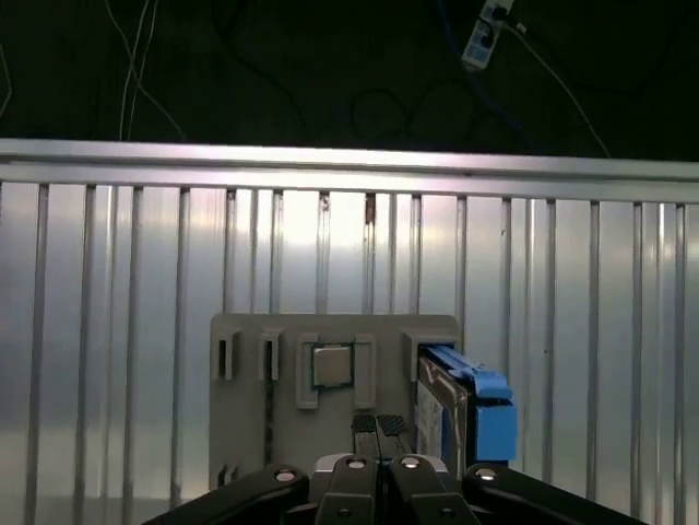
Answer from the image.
**Question:** Estimate the extra distance from the camera to point 97,102 compared with the stand seen at 243,428. Reply in plain English.
**Answer:** 33.5 inches.

**Question:** What's the z-distance of point 547,422 from the camera? Reply in plain English.
**Answer:** It's about 14.9 inches away.

**Question:** Hey, which is nearer the camera, point 144,200 or point 98,82? Reply in plain English.
**Answer:** Point 144,200, by the look of it.

**Question:** How far into the scene is point 138,501, counting from the camera? Reply in plain English.
**Answer:** The camera is 14.3 inches from point 138,501.

**Question:** Depth to point 46,426, please. Reply in plain English.
**Answer:** 14.2 inches from the camera.

**Question:** Say whether point 226,232 is located less than 6 inches from the camera that shot this. Return a boolean.
**Answer:** false

**Question:** How far does the stand seen at 243,428 sit from point 98,82? Reply in plain English.
**Answer:** 48.8 inches or so.

